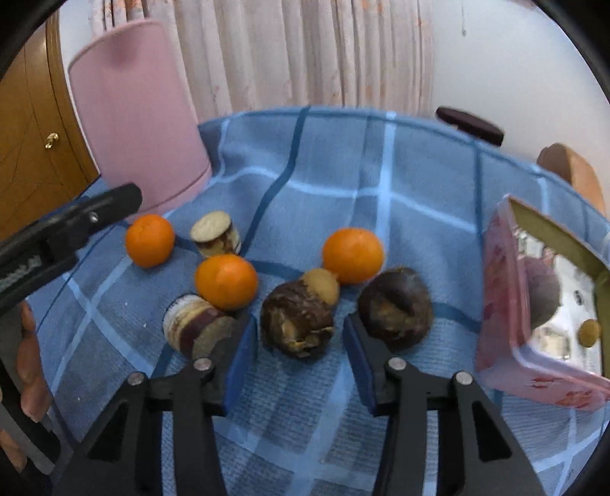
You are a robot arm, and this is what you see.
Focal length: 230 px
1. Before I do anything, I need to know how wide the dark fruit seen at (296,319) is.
Best guess: 3.5 centimeters.
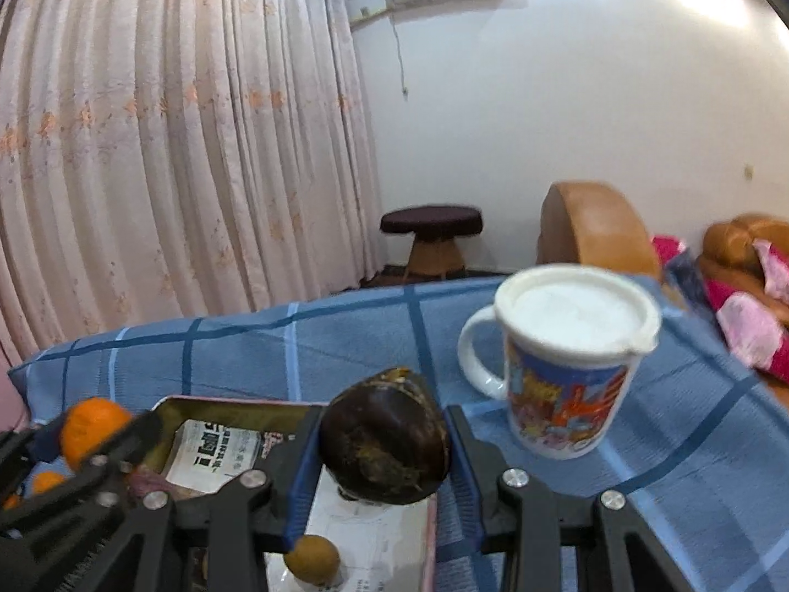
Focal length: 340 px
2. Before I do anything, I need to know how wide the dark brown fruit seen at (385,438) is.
Best guess: 4.1 centimeters.
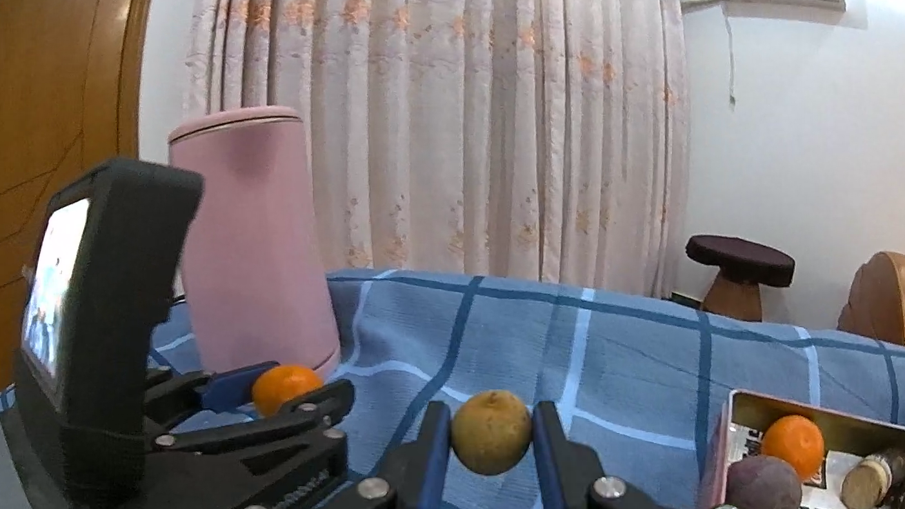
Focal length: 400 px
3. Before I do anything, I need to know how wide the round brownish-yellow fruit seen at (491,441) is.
Best guess: 2.6 centimeters.
